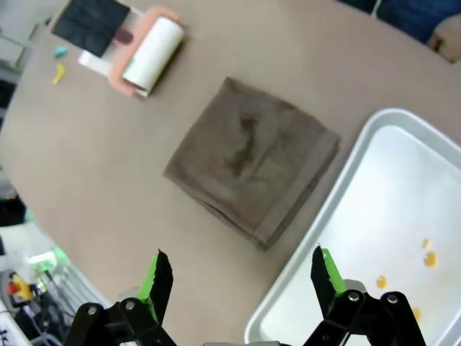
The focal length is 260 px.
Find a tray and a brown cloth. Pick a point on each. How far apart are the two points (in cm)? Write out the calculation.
Tray: at (394, 198), depth: about 27.3 cm
Brown cloth: at (255, 155), depth: about 31.5 cm
Offset across the image: about 17.4 cm
Depth offset = 31.5 - 27.3 = 4.2 cm
Distance = sqrt(offset across the image^2 + depth offset^2) = sqrt(17.4^2 + 4.2^2) = 17.9 cm
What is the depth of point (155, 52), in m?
0.321
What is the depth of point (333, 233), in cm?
29.1
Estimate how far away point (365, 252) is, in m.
0.278
